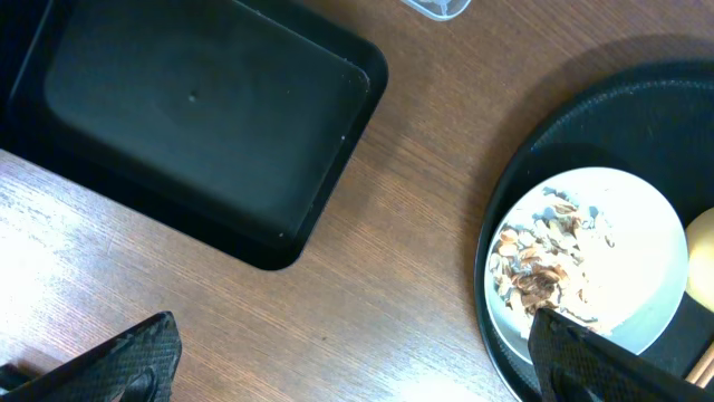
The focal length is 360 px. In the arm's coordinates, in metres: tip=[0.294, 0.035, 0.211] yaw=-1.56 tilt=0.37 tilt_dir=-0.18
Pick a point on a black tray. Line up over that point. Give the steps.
Black tray: pixel (633, 126)
Spot straight below the gripper: (338, 216)
Offset right in the picture ≈ 0.267 m
Offset up in the picture ≈ 0.082 m
Picture right, in the arm's axes = (cos(yaw), sin(yaw)) = (cos(-1.56), sin(-1.56)) = (0.011, -1.000)
Picture up, in the arm's axes = (-sin(yaw), cos(yaw)) = (1.000, 0.011)
Move = offset right × picture right + offset up × picture up = 0.267 × (0.011, -1.000) + 0.082 × (1.000, 0.011) = (0.085, -0.266) m
Goal = tip + move = (0.294, 0.035) + (0.085, -0.266) = (0.379, -0.231) m
Length of the move = √(0.085² + (-0.266)²) = 0.279 m
Lined up already (within 0.02 m)? 0.279 ≥ 0.02, so no
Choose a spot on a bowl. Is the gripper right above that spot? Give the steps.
Bowl: pixel (645, 268)
Spot straight below the gripper: (338, 216)
Offset right in the picture ≈ 0.286 m
Offset up in the picture ≈ -0.048 m
Picture right, in the arm's axes = (cos(yaw), sin(yaw)) = (cos(-1.56), sin(-1.56)) = (0.011, -1.000)
Picture up, in the arm's axes = (-sin(yaw), cos(yaw)) = (1.000, 0.011)
Move = offset right × picture right + offset up × picture up = 0.286 × (0.011, -1.000) + (-0.048) × (1.000, 0.011) = (-0.045, -0.287) m
Goal = tip + move = (0.294, 0.035) + (-0.045, -0.287) = (0.249, -0.252) m
Length of the move = √((-0.045)² + (-0.287)²) = 0.291 m
Lined up (within 0.02 m)? 0.291 ≥ 0.02, so no
